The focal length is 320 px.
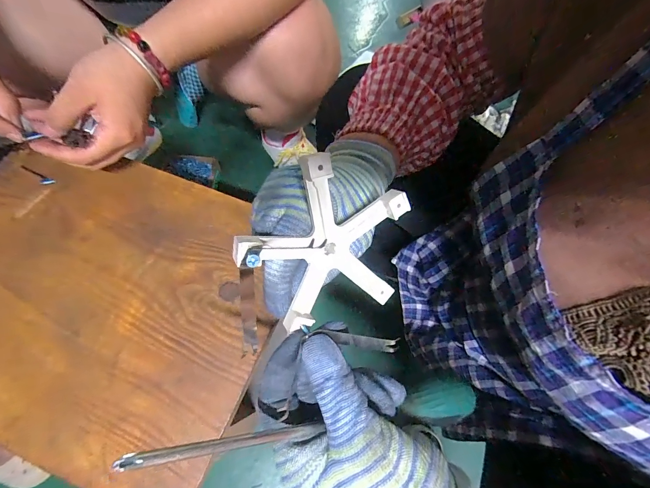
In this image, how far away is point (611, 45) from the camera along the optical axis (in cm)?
25.7

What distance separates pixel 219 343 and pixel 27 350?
0.182 metres

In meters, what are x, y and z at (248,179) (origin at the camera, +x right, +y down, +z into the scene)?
(-0.205, -0.174, 0.862)

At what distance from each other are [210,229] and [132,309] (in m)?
0.110

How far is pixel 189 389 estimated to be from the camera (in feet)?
0.979

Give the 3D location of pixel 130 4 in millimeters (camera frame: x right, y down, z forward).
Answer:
(-306, -376, 503)

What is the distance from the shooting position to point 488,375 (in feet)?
1.320

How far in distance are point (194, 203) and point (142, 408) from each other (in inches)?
8.41

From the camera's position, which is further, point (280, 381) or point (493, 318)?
point (493, 318)

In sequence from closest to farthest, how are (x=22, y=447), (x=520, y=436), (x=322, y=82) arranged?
(x=22, y=447)
(x=520, y=436)
(x=322, y=82)

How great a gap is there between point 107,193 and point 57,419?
0.768 ft

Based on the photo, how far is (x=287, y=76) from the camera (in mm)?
450

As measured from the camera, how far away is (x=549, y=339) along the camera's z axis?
0.671ft

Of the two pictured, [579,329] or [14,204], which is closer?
[579,329]

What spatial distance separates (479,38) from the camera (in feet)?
0.954

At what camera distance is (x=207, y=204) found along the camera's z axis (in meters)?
0.373

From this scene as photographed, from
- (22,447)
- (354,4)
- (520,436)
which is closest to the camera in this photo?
(22,447)

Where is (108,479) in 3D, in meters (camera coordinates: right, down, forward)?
(-0.183, 0.198, 0.271)

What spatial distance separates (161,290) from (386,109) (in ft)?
0.919

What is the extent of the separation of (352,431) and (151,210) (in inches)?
12.77

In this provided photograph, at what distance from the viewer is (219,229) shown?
0.360m

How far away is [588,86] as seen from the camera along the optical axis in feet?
0.910

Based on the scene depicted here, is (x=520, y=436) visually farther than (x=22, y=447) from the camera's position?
Yes
